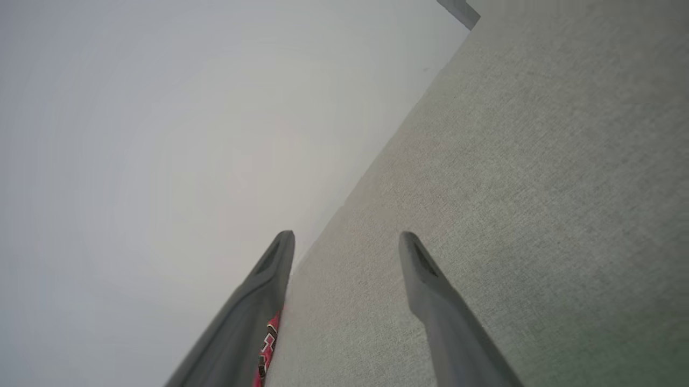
farther from camera: point 600,267 than point 526,15? Yes or no?
Answer:
No
farther from camera: point 450,193 than point 511,262? Yes or no?
Answer:
Yes
Distance of point 303,373 from the lens?
Answer:
31.3 cm
Tell me which of point 392,246 and point 347,66 sits nearer to the lens.
Answer:
Point 392,246
What's the distance between point 526,15 and point 511,262?
Answer:
23.3 cm
Estimate, in the real 3D scene, the distance from point 600,267 to point 450,193.
Answer:
11.1 cm
How long would a straight line from point 347,66 to point 392,246 be?
Answer:
40.8 cm
